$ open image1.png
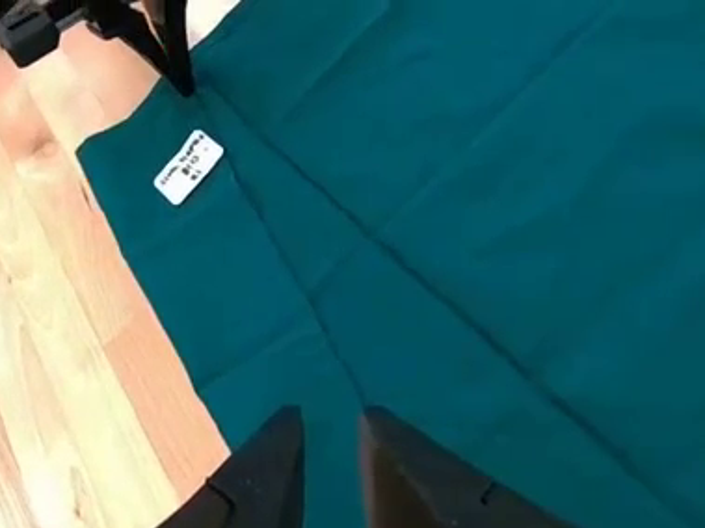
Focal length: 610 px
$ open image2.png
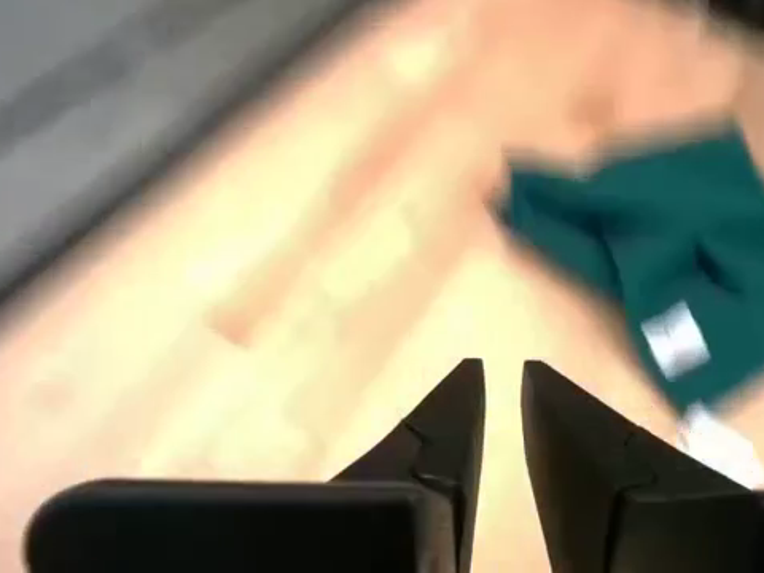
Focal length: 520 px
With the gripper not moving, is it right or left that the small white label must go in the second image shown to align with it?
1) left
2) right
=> 1
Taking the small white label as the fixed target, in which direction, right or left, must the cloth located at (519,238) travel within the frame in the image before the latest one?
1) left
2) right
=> 1
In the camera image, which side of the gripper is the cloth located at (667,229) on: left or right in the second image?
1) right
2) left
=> 1
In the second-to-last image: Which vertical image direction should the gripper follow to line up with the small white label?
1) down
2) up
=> 2
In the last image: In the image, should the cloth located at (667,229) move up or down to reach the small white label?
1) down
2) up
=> 1
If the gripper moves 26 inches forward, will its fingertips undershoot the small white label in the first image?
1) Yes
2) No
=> 2
